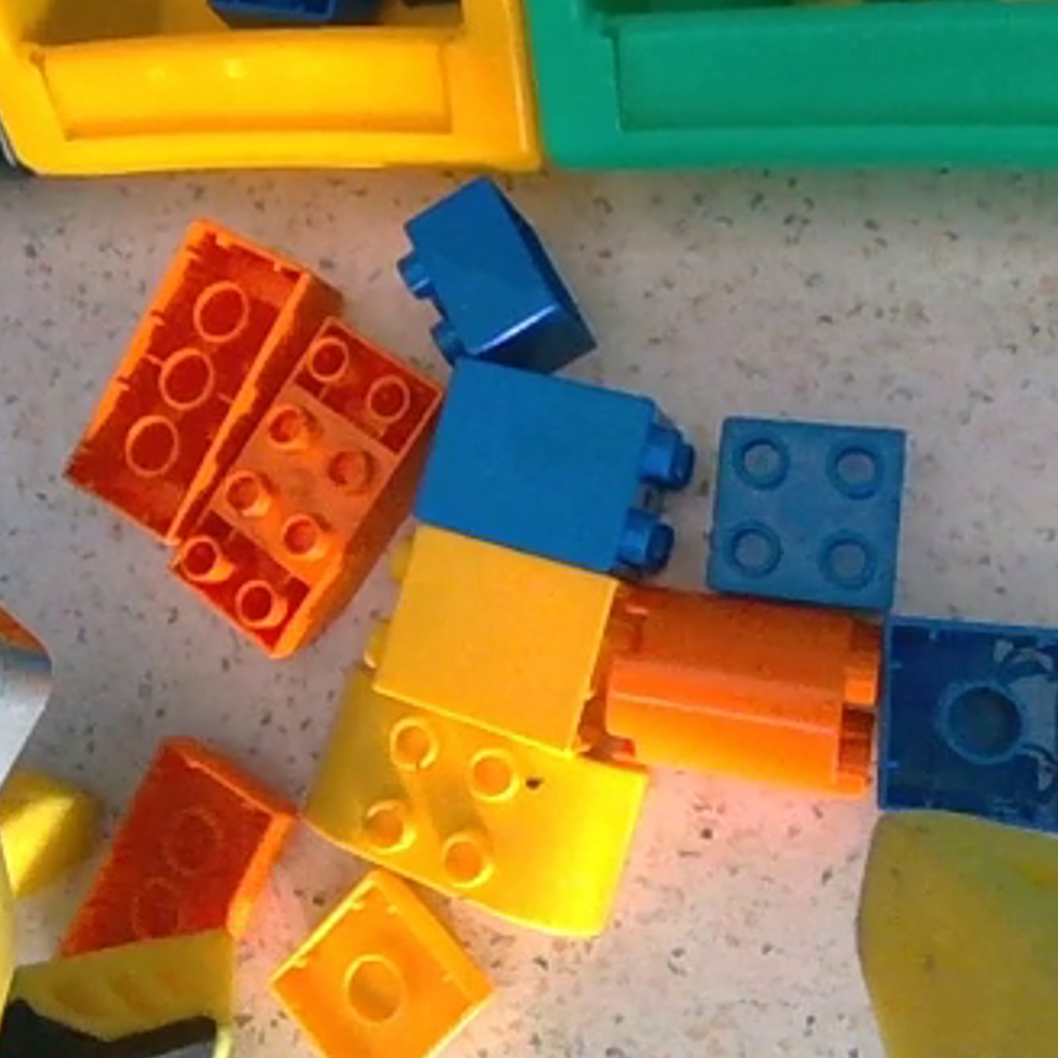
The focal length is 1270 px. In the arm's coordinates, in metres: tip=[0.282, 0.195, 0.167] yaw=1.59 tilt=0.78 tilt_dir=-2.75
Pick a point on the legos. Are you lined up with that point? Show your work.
Legos: at (491, 659)
Spot straight below the gripper: (719, 791)
Offset right in the image: about -0.034 m
Offset up in the image: about 0.025 m
Image right, in the arm's axes = (cos(yaw), sin(yaw)) = (cos(1.59), sin(1.59)) = (-0.019, 1.000)
Image up, in the arm's axes = (-sin(yaw), cos(yaw)) = (-1.000, -0.019)
Move = offset right * image right + offset up * image up = -0.034 * (-0.019, 1.000) + 0.025 * (-1.000, -0.019) = (-0.024, -0.034) m
New position = tip + move = (0.282, 0.195) + (-0.024, -0.034) = (0.258, 0.161) m
Length of the move = sqrt((-0.024)^2 + (-0.034)^2) = 0.042 m
Lined up (within 0.02 m)? 0.042 >= 0.02, so no
